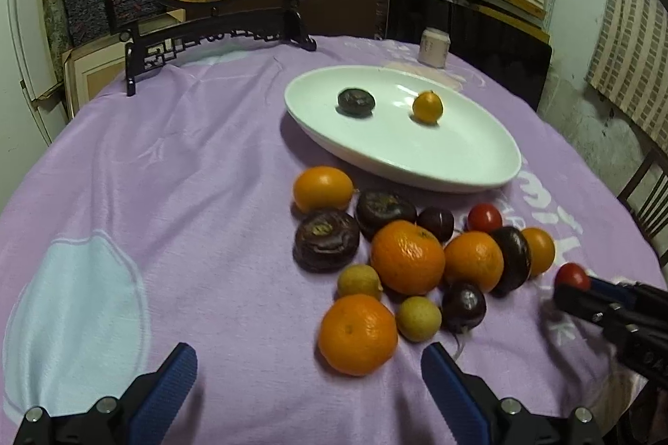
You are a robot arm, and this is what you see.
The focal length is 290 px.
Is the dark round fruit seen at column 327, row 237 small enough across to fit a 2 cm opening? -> no
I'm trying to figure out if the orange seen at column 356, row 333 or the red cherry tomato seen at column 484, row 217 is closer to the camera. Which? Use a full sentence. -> Checking the orange seen at column 356, row 333 against the red cherry tomato seen at column 484, row 217, the one with less depth is the orange.
